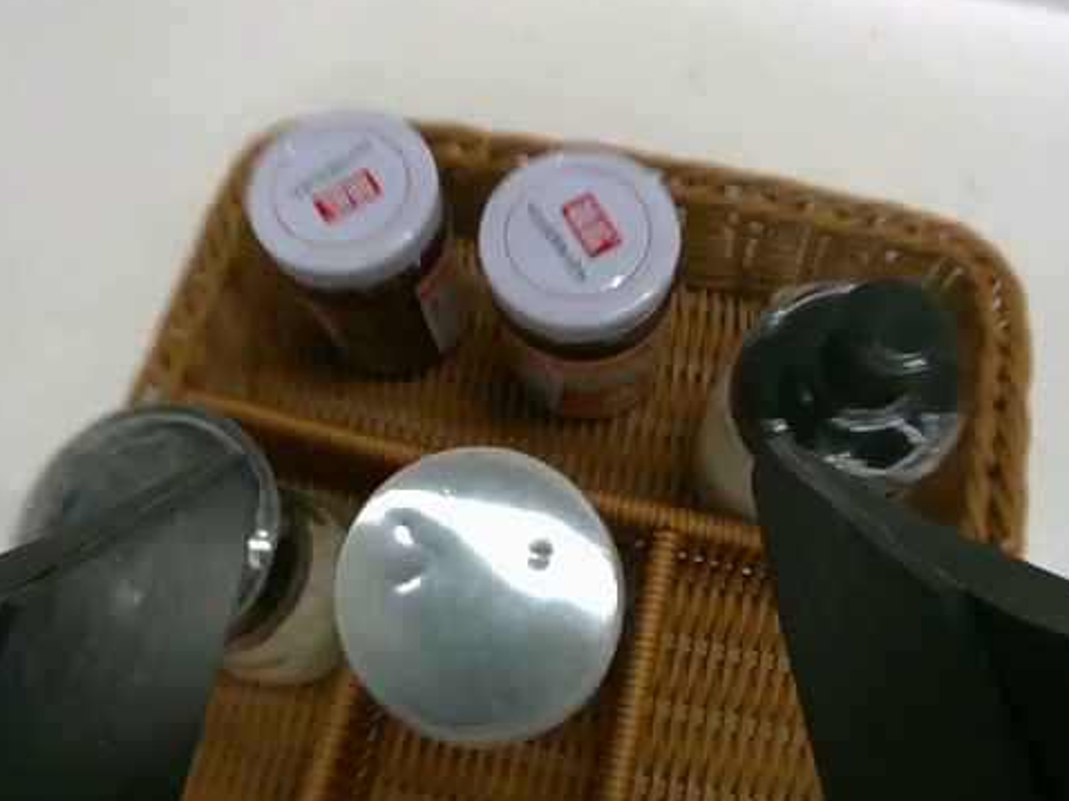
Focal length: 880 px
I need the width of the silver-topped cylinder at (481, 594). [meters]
about 0.058 meters
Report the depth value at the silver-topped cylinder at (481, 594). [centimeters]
about 17.3 centimeters
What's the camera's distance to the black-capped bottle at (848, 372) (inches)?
about 8.3 inches
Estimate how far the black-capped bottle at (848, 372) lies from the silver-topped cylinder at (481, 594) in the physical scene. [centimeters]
about 10.4 centimeters
